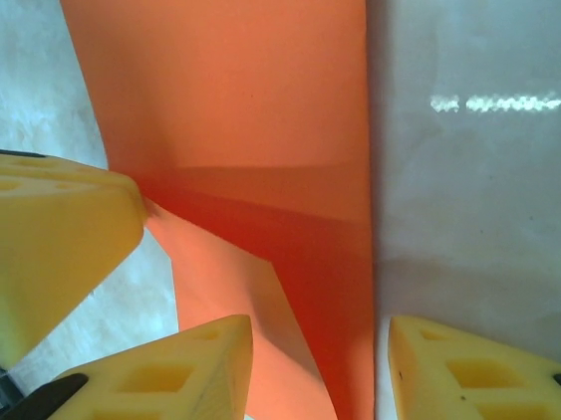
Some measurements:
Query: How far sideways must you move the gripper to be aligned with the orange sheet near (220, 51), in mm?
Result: Left: 28 mm
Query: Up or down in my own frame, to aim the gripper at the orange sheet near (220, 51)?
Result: Up
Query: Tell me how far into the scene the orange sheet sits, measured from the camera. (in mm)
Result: 108 mm
